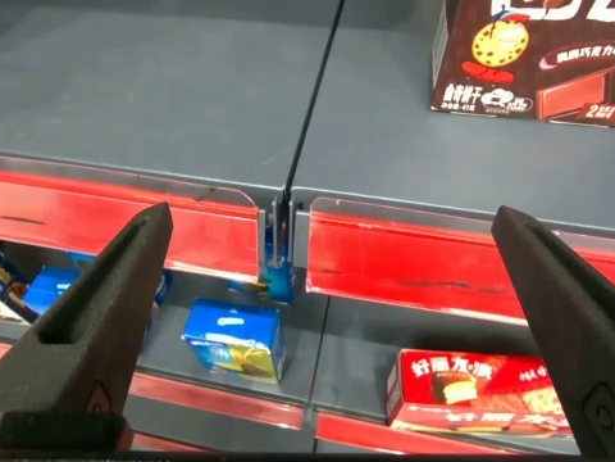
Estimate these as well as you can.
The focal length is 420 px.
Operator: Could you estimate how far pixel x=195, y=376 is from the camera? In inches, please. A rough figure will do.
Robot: Roughly 21 in.
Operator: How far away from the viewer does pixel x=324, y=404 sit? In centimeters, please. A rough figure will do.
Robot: Roughly 51 cm.
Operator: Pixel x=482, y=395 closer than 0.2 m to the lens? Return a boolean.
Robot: False
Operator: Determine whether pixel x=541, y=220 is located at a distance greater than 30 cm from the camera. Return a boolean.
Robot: False
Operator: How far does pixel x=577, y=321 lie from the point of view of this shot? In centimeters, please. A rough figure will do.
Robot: Roughly 9 cm.
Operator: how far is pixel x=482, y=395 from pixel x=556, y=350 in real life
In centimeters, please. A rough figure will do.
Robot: Roughly 37 cm.
